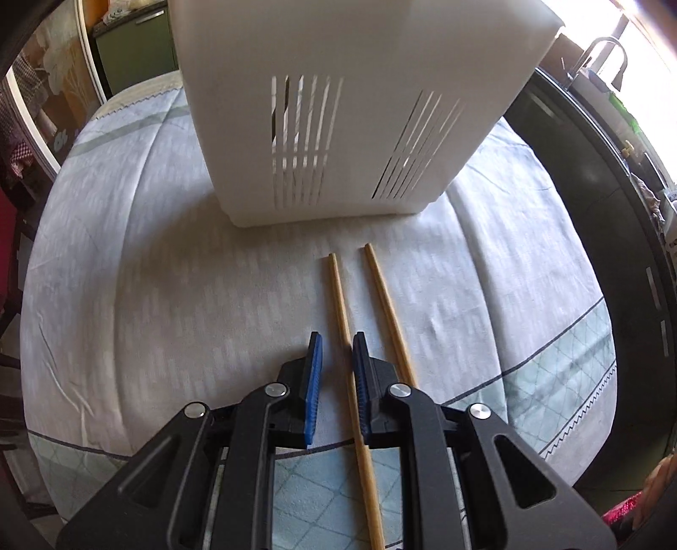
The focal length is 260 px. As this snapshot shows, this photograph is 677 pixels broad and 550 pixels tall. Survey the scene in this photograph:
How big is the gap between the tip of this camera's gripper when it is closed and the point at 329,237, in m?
0.063

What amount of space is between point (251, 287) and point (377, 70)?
117 mm

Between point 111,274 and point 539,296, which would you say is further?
point 539,296

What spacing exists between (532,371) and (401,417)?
0.146 m

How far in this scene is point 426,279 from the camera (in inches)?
6.09

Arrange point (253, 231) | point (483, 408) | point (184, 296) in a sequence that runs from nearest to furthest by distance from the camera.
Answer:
point (483, 408) < point (184, 296) < point (253, 231)

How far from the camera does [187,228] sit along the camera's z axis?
142 mm

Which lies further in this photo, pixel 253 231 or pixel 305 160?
pixel 253 231

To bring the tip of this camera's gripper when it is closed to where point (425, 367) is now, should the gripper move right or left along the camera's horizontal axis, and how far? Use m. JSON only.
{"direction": "right", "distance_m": 0.051}

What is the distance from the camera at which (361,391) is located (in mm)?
84

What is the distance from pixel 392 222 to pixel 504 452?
0.144 metres

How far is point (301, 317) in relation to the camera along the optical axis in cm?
13.4

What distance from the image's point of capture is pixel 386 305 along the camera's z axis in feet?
0.469

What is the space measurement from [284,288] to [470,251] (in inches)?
5.11

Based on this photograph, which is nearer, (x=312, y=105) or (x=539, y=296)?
(x=312, y=105)

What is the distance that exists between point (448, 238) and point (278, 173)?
122 mm

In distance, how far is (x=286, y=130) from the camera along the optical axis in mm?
86

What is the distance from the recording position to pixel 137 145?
0.162m

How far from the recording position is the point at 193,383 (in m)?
0.112

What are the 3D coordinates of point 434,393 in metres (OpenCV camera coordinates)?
(0.056, 0.066, 0.129)

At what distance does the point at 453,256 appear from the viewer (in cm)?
16.5

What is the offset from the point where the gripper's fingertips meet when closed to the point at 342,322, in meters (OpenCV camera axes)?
(0.004, -0.011, 0.004)

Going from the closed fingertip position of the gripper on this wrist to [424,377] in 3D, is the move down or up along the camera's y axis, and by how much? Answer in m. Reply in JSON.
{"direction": "down", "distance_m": 0.021}

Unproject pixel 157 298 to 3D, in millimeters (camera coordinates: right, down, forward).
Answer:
(-102, 12, 123)

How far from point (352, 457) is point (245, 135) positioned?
6.08 inches

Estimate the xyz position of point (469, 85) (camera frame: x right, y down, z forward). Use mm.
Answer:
(51, -74, 70)

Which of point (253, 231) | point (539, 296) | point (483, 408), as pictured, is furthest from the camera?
point (539, 296)
